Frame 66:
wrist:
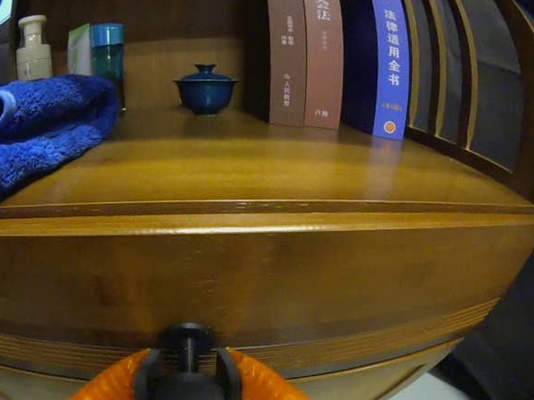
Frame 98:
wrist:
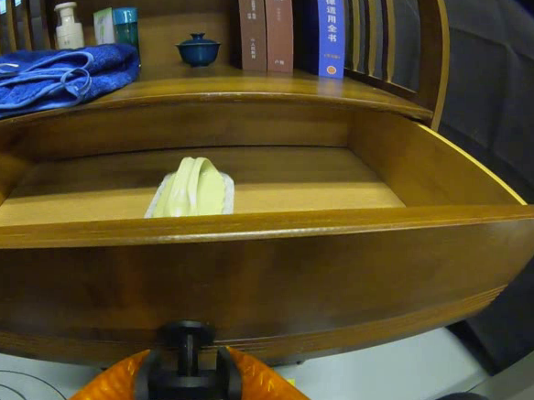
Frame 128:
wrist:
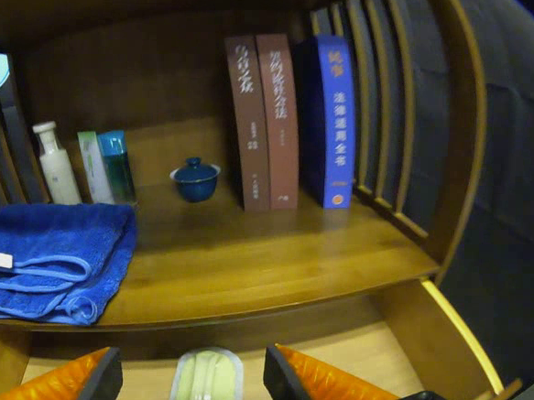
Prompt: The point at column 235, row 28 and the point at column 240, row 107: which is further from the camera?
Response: the point at column 235, row 28

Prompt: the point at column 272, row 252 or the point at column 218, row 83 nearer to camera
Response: the point at column 272, row 252

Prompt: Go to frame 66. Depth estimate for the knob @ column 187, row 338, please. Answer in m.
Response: 0.111 m

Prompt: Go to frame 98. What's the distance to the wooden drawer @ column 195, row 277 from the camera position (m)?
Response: 0.108 m

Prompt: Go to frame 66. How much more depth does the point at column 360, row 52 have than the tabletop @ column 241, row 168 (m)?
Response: 0.145 m

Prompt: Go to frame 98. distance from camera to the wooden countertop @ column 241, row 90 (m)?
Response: 0.251 m

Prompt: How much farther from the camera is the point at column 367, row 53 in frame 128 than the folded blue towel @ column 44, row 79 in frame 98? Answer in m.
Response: 0.177 m

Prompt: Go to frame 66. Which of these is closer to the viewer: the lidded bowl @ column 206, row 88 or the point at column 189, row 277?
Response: the point at column 189, row 277

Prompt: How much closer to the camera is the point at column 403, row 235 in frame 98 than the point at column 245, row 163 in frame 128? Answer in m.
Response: 0.264 m

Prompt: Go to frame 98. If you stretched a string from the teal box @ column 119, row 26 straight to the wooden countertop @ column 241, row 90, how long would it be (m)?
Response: 0.299 m

